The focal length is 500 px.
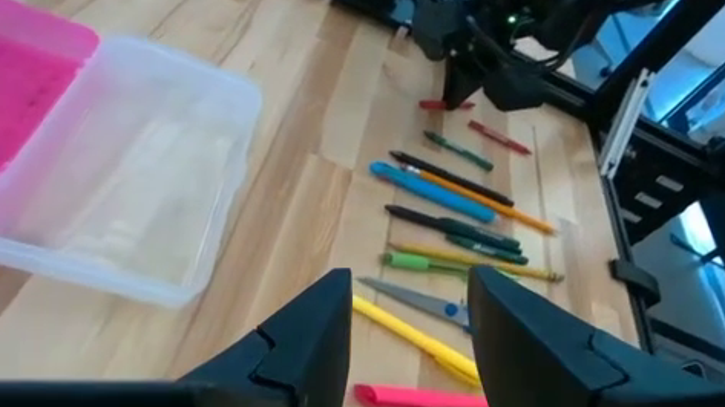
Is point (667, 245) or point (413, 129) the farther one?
point (667, 245)

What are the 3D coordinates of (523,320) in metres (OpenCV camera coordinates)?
(0.025, 0.018, 0.077)

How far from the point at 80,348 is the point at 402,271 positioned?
0.781ft

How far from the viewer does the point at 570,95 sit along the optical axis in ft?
2.410

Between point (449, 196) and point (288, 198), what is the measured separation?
0.163 m

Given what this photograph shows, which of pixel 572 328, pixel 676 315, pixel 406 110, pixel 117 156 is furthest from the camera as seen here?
pixel 676 315

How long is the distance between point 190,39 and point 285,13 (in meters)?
0.142

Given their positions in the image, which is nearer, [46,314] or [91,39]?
[46,314]

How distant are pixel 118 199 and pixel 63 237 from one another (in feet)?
0.152

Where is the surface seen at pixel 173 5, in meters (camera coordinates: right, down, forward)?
(-0.198, -0.209, 0.522)

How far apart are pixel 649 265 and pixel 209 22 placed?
6.966ft

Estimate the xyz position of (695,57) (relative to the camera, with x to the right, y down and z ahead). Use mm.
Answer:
(2100, -924, 3082)

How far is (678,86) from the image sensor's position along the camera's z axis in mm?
3078

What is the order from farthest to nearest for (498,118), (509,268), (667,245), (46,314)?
(667,245)
(498,118)
(509,268)
(46,314)

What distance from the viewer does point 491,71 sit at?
499 millimetres

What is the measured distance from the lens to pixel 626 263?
538 mm

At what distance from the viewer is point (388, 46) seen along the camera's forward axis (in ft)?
2.112

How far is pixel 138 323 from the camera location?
31.0cm

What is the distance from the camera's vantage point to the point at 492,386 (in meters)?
0.090

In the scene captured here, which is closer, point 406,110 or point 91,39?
point 91,39

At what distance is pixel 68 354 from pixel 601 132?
2.313 ft

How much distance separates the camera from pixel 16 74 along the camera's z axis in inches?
15.12

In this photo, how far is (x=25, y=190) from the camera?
1.047ft
